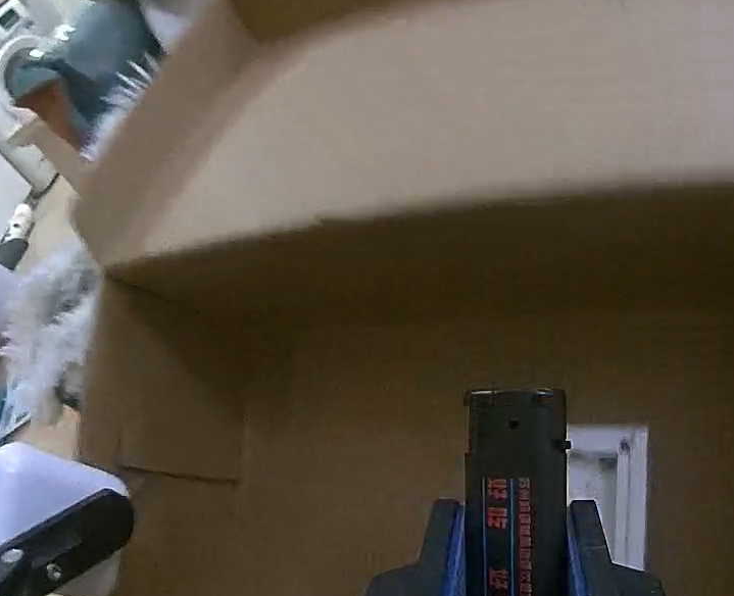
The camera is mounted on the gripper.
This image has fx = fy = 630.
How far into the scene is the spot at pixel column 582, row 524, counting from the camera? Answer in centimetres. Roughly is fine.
10 cm.
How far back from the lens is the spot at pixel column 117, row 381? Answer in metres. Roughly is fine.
0.26 m.
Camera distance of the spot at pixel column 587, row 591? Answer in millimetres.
80 mm.
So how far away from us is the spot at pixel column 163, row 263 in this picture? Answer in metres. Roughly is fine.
0.24 m.
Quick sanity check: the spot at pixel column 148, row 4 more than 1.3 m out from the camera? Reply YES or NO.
NO.
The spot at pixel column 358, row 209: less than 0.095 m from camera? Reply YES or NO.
NO.
